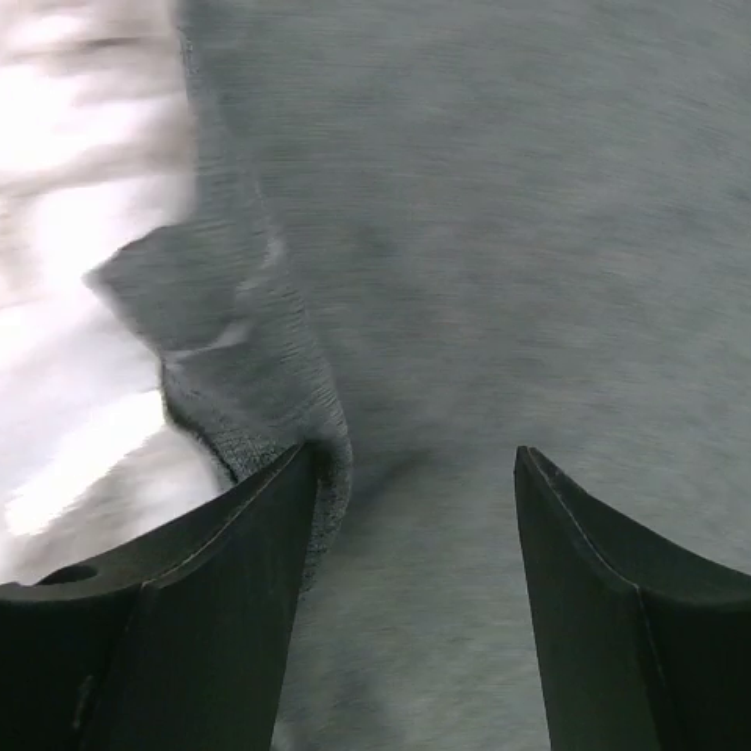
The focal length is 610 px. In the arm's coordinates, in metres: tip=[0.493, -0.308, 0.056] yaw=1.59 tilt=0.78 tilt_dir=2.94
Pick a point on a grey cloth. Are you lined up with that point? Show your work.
Grey cloth: pixel (618, 235)
Spot straight below the gripper: (397, 436)
Error right in the picture ~ 0.066 m
Error up in the picture ~ 0.059 m
Picture right, in the arm's axes = (cos(yaw), sin(yaw)) = (cos(1.59), sin(1.59)) = (-0.019, 1.000)
Picture up, in the arm's axes = (-sin(yaw), cos(yaw)) = (-1.000, -0.019)
Move = error right * picture right + error up * picture up = 0.066 * (-0.019, 1.000) + 0.059 * (-1.000, -0.019) = (-0.060, 0.065) m
New position = tip + move = (0.493, -0.308) + (-0.060, 0.065) = (0.433, -0.243) m
Distance to move = sqrt((-0.060)**2 + 0.065**2) = 0.088 m
Lined up (within 0.02 m)? 0.088 >= 0.02, so no
